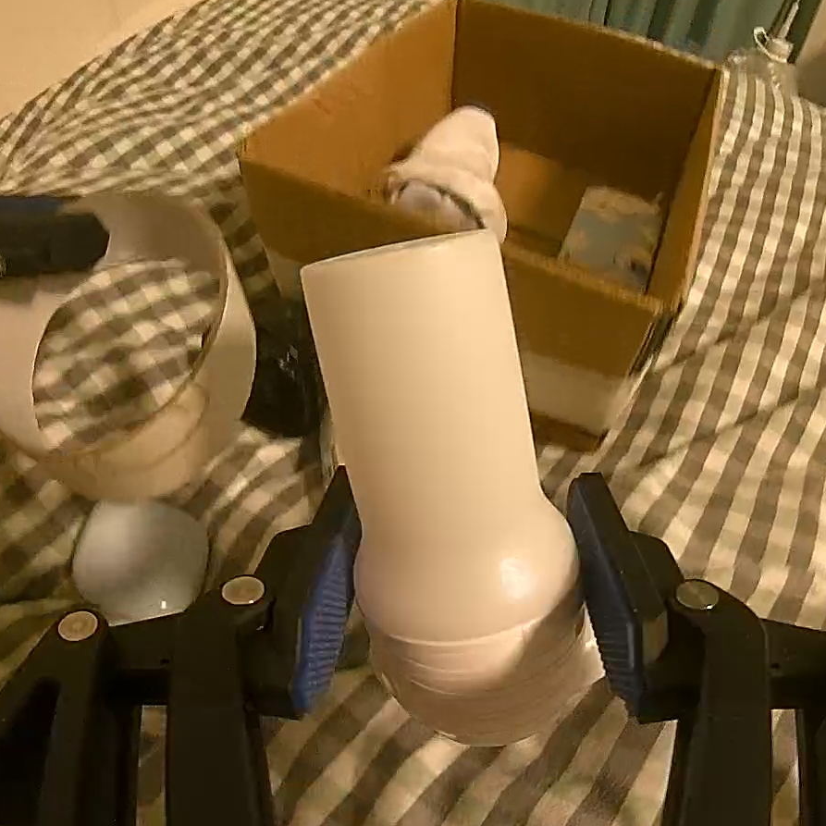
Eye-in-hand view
Side to side, the width of the white hair dryer seen at (468, 561) is about 1.2 inches.
Of the box seen at (586, 106) and the white hair dryer seen at (468, 561), the one farther from the camera is the box.
The distance of the white hair dryer seen at (468, 561) from the box seen at (586, 106) is about 13.2 inches.
